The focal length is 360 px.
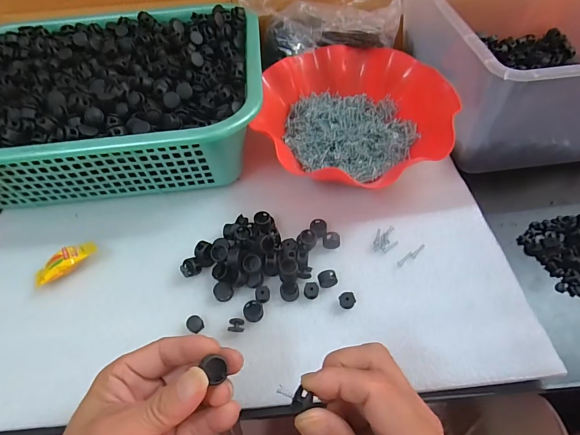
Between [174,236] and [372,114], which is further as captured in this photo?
[372,114]

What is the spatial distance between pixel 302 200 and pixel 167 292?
0.166 meters

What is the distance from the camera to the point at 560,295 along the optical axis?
0.320 meters

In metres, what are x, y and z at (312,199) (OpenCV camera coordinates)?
(0.024, -0.020, 0.386)

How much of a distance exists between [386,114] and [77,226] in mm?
379

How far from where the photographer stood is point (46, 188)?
0.373 meters

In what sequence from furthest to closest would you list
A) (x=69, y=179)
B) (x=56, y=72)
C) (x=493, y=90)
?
(x=56, y=72)
(x=69, y=179)
(x=493, y=90)

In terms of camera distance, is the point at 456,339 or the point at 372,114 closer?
the point at 456,339

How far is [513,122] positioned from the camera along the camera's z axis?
0.353 m

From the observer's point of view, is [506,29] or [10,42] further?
[506,29]

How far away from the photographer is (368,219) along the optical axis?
36.5 centimetres

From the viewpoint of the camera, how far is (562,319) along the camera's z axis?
12.12 inches

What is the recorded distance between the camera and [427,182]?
38.2cm

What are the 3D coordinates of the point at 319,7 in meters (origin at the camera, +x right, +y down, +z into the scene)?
(0.043, -0.304, 0.513)

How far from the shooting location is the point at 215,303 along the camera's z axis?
32.2 cm

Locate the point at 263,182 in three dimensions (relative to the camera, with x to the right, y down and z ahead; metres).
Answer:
(-0.030, -0.040, 0.404)

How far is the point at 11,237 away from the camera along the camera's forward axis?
0.369m

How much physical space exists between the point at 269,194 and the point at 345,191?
0.276 feet

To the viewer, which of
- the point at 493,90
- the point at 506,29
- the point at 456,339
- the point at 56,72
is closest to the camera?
the point at 456,339

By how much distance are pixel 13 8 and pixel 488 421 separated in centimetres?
82.4

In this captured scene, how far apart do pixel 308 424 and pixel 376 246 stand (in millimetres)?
194

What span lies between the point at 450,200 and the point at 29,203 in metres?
0.455

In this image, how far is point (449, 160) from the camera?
1.330ft
